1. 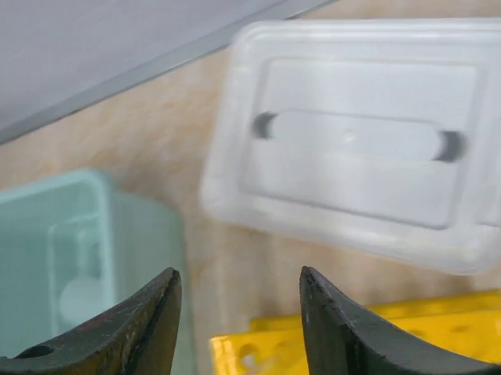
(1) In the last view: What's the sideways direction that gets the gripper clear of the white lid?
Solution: left
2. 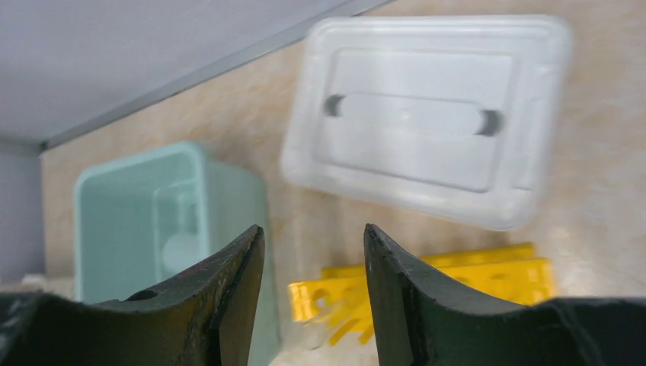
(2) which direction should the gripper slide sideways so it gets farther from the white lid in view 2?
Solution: left
